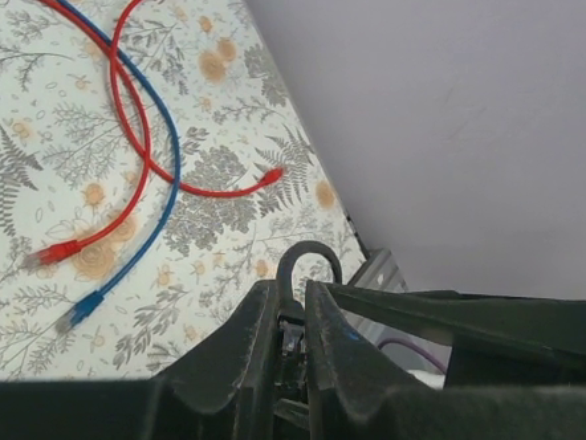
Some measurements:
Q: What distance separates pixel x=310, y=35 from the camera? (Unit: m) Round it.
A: Roughly 0.71 m.
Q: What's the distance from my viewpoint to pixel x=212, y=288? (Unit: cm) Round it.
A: Looks like 56 cm.
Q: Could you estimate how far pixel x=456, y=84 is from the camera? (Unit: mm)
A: Its depth is about 644 mm.
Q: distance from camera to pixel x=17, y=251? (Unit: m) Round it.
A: Maybe 0.42 m.
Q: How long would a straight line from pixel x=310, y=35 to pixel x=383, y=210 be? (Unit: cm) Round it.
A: My estimate is 27 cm.
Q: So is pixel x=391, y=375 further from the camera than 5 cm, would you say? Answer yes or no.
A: Yes.
